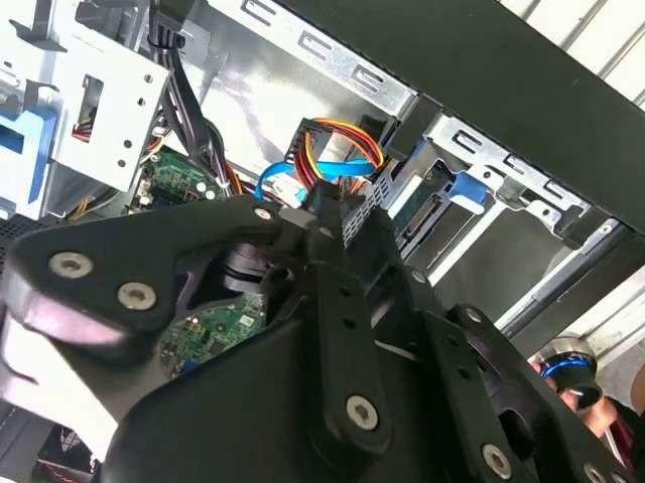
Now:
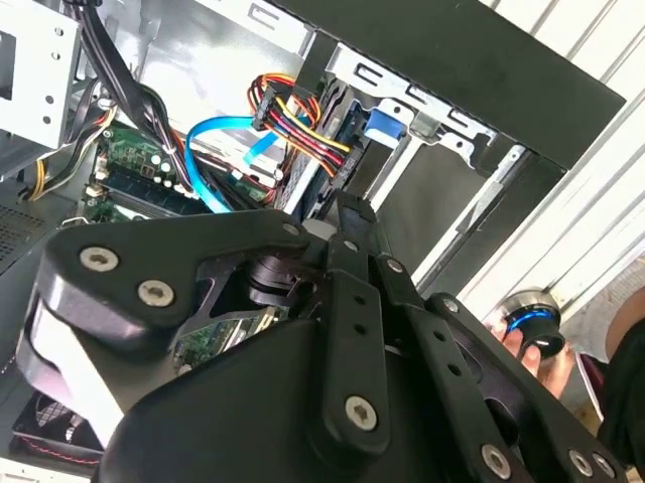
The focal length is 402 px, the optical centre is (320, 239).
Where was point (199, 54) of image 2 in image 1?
[253, 84]
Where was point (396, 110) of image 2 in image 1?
[486, 175]
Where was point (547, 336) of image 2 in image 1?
[583, 387]
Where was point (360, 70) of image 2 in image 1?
[459, 137]
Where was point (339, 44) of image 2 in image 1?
[441, 110]
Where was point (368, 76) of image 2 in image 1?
[466, 143]
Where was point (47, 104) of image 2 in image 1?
[125, 148]
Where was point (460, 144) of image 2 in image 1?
[546, 212]
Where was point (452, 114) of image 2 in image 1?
[547, 185]
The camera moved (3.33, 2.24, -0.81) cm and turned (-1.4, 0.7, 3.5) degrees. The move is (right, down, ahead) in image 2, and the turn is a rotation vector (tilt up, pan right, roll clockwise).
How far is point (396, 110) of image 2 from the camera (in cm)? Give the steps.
Match in image 1: (486, 175)
Lens distortion: small
Corrected for the turn = (486, 175) rotated by (1.4, -0.7, -3.5) degrees = (477, 155)
Parallax in x = 477 - 396 = 81 px
Pixels from centre = 477 - 320 = 157 px
Depth = (focal length * move right - pixels from centre * move ahead) / parallax = (402 * 3.33 - 157 * (-0.81)) / 81 = (1338.66 - (-127.17)) / 81 = 1465.83 / 81 = 18.1 cm
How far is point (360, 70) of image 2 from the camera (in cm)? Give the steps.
Match in image 1: (459, 137)
Lens distortion: small
Corrected for the turn = (459, 137) rotated by (1.4, -0.7, -3.5) degrees = (448, 119)
Parallax in x = 448 - 360 = 88 px
Pixels from centre = 448 - 320 = 128 px
Depth = (focal length * move right - pixels from centre * move ahead) / parallax = (402 * 3.33 - 128 * (-0.81)) / 88 = (1338.66 - (-103.68)) / 88 = 1442.34 / 88 = 16.4 cm
